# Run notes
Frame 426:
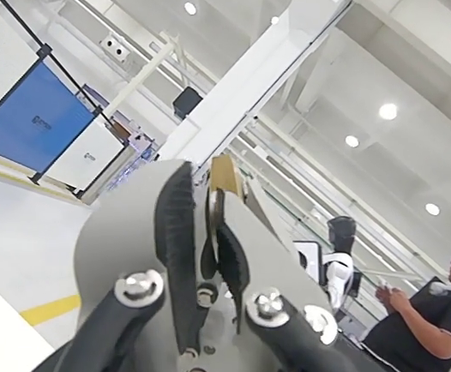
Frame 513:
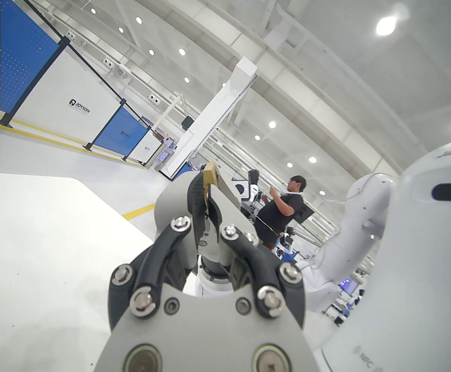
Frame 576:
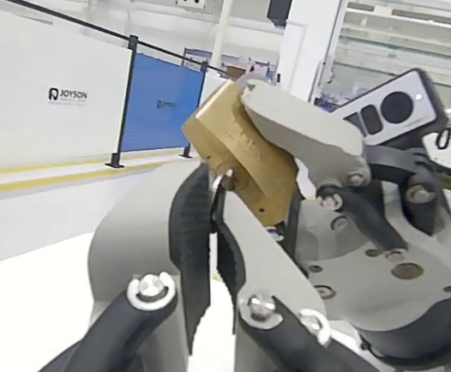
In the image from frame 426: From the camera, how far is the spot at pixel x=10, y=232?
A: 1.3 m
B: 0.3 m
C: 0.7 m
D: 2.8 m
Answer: D: 2.8 m
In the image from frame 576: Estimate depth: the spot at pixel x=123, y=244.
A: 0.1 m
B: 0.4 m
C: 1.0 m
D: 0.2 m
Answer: A: 0.1 m
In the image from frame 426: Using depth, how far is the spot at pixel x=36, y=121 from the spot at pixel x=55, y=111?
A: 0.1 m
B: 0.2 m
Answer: B: 0.2 m
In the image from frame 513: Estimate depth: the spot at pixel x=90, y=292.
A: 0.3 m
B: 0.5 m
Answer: A: 0.3 m
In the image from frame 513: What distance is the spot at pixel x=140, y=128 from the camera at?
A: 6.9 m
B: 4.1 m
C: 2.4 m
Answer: B: 4.1 m
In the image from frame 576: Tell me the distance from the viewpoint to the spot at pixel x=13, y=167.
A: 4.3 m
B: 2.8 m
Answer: B: 2.8 m
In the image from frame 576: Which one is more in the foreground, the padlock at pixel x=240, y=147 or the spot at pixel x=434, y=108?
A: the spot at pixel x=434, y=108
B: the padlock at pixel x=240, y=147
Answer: B: the padlock at pixel x=240, y=147
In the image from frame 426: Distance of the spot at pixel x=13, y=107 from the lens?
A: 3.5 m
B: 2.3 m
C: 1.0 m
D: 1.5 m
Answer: A: 3.5 m
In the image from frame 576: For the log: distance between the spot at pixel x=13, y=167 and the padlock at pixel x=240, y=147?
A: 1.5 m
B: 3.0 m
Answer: B: 3.0 m
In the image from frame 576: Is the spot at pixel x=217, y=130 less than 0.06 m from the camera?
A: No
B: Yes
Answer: A: No
